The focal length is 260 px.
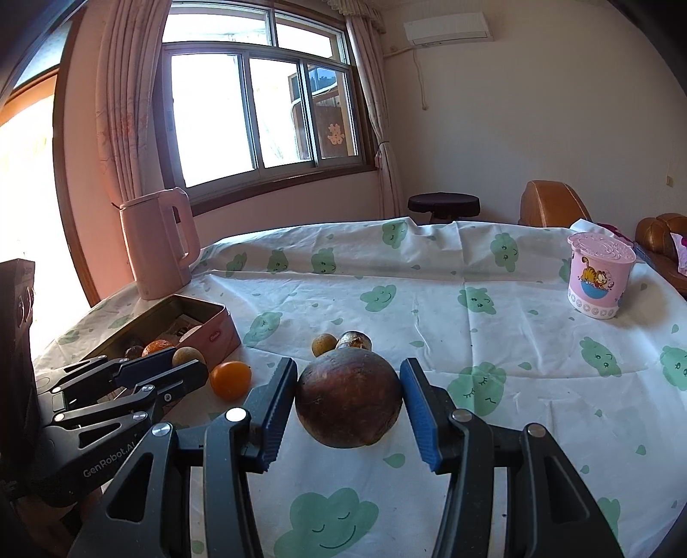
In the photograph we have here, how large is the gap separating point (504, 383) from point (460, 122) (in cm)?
247.6

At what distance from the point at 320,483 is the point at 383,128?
2471mm

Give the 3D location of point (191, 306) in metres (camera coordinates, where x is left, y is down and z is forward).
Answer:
(0.216, 0.015, 0.322)

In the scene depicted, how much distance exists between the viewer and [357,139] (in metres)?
2.055

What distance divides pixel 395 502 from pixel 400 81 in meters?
2.879

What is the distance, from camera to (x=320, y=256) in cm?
43.1

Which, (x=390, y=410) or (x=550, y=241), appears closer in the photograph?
(x=390, y=410)

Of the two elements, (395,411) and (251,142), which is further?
(251,142)

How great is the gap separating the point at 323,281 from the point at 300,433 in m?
0.257

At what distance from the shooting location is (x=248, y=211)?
1.371m

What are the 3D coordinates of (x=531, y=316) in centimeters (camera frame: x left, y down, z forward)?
(-21.3, 2.4, 24.9)

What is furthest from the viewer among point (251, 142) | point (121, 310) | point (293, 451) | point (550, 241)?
point (251, 142)

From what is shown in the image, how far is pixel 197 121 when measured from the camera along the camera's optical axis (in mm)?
1034

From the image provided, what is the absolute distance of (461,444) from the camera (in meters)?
0.064

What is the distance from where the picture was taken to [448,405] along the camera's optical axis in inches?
3.14

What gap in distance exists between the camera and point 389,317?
0.964 feet

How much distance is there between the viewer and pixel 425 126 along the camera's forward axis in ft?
6.661

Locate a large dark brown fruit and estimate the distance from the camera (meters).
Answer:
[348,402], 0.098 meters
